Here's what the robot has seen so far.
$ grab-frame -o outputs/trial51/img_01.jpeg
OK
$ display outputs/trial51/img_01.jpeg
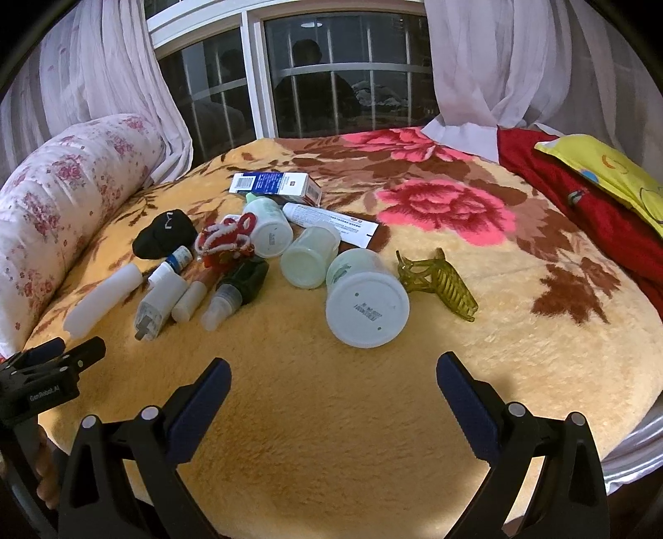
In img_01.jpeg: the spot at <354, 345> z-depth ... 144 mm
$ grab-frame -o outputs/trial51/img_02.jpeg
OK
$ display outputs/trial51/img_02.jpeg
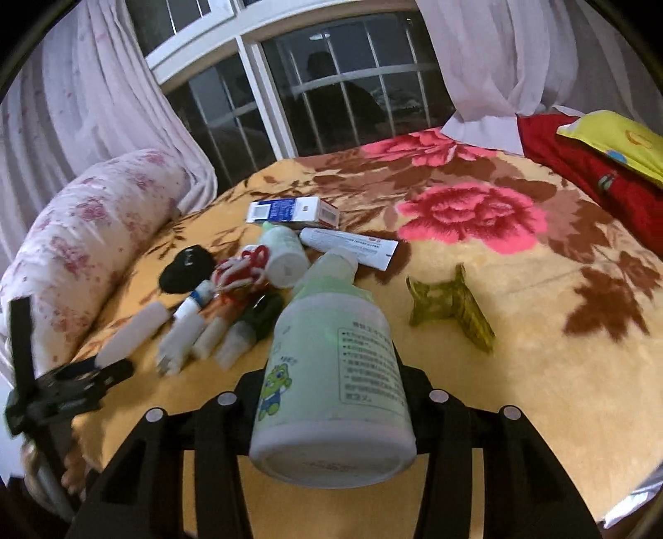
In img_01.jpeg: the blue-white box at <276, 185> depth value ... 285 mm
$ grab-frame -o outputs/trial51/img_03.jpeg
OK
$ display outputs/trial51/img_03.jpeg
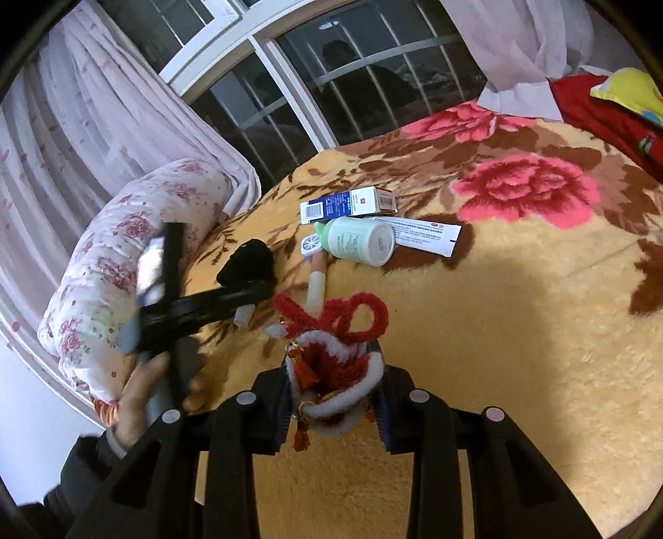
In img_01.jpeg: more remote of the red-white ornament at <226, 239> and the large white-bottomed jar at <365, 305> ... The red-white ornament
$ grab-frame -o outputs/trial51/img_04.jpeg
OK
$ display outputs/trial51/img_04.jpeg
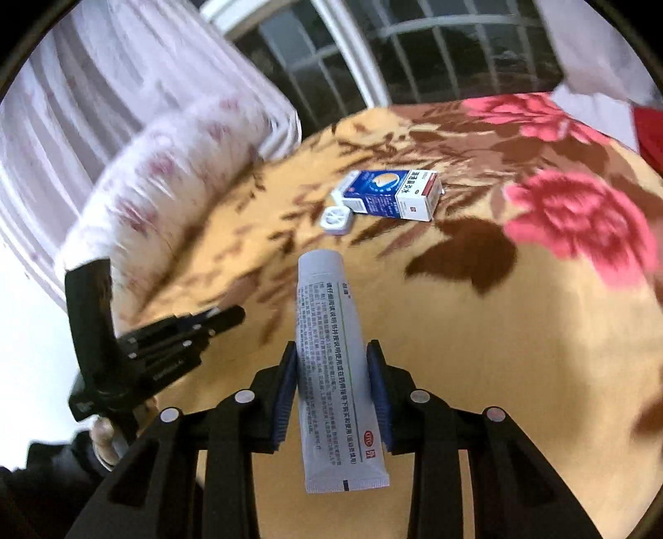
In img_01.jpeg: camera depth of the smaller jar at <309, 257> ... 206 mm
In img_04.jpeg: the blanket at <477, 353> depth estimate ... 156 mm
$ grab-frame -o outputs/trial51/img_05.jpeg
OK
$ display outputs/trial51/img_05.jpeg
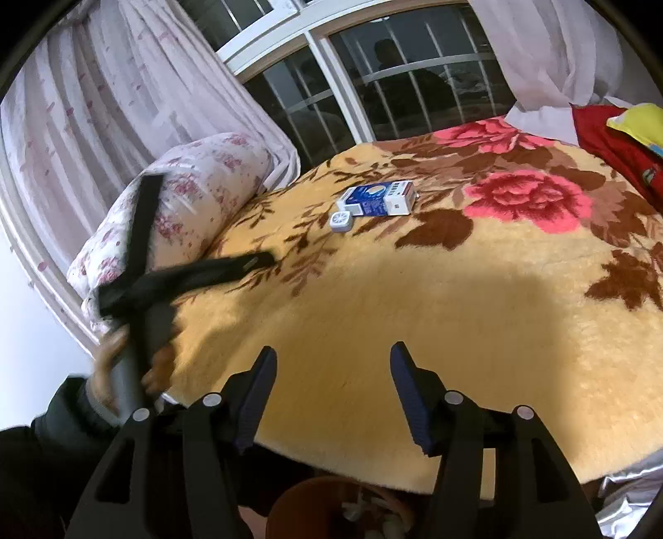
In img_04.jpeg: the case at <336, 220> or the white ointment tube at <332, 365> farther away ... The case
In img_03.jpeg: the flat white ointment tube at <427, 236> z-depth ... 245 mm
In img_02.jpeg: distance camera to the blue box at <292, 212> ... 290 mm
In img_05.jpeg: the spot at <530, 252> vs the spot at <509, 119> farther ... The spot at <509, 119>
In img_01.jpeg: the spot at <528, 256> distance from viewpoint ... 234 mm
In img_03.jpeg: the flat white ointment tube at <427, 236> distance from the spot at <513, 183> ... 144 mm
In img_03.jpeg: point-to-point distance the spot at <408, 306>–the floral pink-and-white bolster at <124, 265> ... 482 mm
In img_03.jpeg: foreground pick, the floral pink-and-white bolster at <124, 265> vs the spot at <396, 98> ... The floral pink-and-white bolster at <124, 265>
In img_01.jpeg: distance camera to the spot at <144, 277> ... 253 mm
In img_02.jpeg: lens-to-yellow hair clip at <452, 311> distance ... 166 mm
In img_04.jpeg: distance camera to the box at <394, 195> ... 239 mm
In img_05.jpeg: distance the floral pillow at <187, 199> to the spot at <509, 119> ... 781 mm
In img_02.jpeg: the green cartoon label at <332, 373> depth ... 64 mm
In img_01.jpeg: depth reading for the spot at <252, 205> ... 260 mm
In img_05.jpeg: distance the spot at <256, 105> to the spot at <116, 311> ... 702 mm
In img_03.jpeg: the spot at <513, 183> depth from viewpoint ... 234 mm
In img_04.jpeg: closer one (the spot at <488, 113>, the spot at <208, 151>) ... The spot at <488, 113>
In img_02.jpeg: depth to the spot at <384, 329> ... 89 mm
